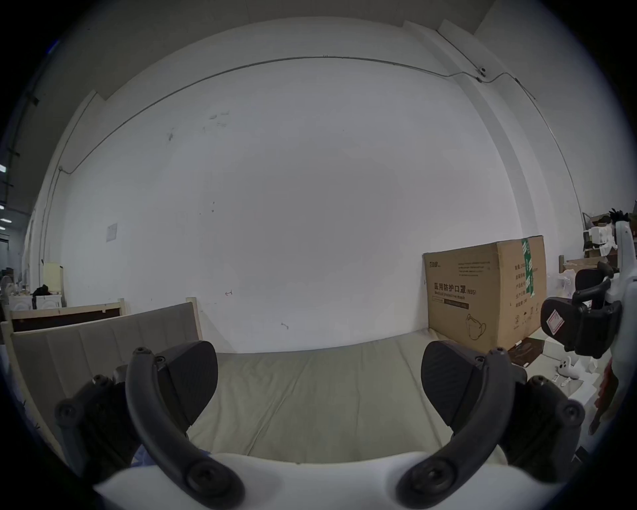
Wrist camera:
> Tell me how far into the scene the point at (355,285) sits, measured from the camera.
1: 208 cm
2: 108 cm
2
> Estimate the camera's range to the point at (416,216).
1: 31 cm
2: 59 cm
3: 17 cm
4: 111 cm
4
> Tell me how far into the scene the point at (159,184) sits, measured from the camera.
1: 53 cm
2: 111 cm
2
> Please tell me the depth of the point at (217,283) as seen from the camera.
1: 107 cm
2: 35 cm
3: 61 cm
1
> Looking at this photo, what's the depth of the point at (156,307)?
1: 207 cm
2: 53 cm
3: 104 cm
3
